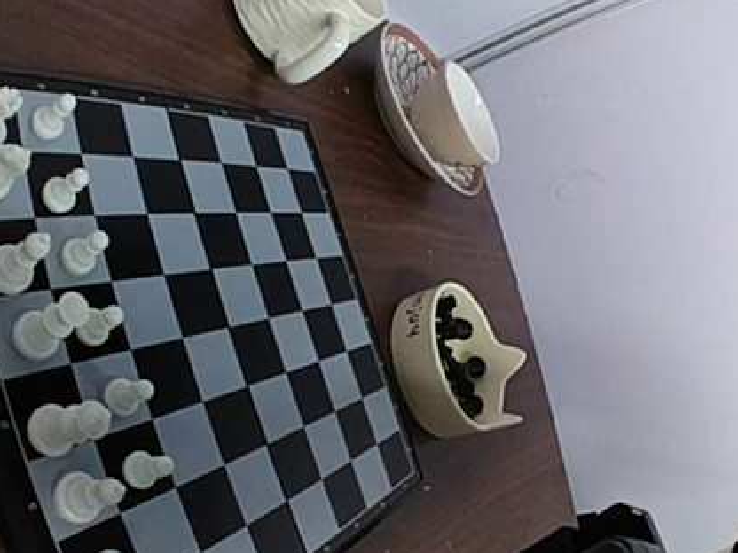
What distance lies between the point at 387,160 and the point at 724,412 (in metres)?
0.541

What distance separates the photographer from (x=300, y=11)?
1.335 ft

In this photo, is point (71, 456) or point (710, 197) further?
point (710, 197)

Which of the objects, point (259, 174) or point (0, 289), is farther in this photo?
point (259, 174)

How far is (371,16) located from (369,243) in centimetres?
18.0

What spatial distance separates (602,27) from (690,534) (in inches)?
29.04

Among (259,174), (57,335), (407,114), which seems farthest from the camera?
(407,114)

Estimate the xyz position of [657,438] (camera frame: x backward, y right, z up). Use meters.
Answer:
(-0.719, 0.389, -0.214)

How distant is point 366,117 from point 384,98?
2.8cm

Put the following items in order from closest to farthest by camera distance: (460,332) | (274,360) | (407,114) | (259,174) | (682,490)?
(274,360), (259,174), (460,332), (407,114), (682,490)

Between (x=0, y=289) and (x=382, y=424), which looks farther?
(x=382, y=424)

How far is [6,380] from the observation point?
0.191m

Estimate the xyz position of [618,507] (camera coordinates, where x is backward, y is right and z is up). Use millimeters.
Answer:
(-160, 75, -69)

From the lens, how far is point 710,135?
27.80 inches

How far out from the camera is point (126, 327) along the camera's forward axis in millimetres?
247

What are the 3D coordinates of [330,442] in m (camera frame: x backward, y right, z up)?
(-0.336, -0.022, -0.096)

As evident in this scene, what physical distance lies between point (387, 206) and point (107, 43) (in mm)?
291

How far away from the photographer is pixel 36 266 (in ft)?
0.710

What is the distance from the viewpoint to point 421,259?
55.5 cm

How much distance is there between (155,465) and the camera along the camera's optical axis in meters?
0.215

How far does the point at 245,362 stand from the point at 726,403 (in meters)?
0.659

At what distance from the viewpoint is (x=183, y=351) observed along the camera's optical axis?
0.270 metres

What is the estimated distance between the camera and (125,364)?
24.0 cm
